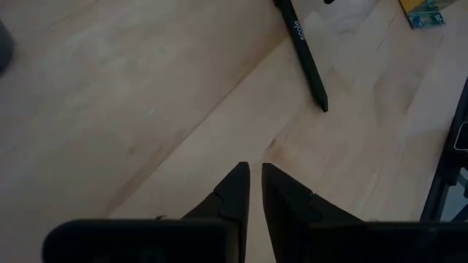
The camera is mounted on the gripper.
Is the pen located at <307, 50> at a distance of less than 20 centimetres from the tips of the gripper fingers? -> yep
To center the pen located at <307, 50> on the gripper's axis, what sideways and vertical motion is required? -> right: 5.1 centimetres, up: 5.3 centimetres
